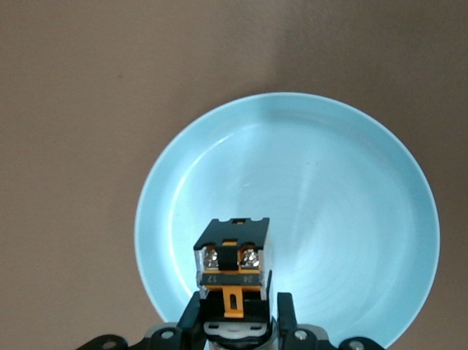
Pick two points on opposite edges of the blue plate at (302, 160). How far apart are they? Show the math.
True size ~ 17.9 cm
Edges: (142, 193), (438, 236)
Apparent size = sqrt((438 - 142)**2 + (236 - 193)**2) = 299 px
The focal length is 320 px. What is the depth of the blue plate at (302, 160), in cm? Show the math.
Distance = focal length * true size / apparent size = 320 * 17.9 / 299 = 19.2 cm
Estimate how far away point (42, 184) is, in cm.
21.8
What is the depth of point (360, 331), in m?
0.21
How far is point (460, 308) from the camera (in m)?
0.21
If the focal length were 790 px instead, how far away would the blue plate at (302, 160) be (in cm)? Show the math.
Distance = focal length * true size / apparent size = 790 * 17.9 / 299 = 47.3 cm
